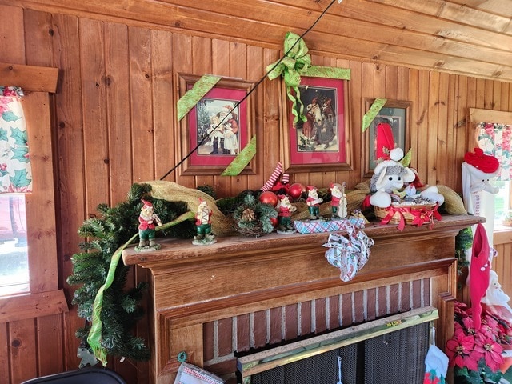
As the crow flies, the green ribbon garland @ column 108, row 282 to the wicker basket @ column 407, row 213 is 1.4 metres.
The camera is separated from the artificial evergreen garland @ column 99, row 266 by 1.5 metres.
Between the green mesh ribbon bow @ column 299, row 69 and the artificial evergreen garland @ column 99, row 266, the distance is 1.3 metres.
The green mesh ribbon bow @ column 299, row 69 sits 1.9 metres from the camera.
The green ribbon garland @ column 108, row 282 sits 1.4 metres from the camera.
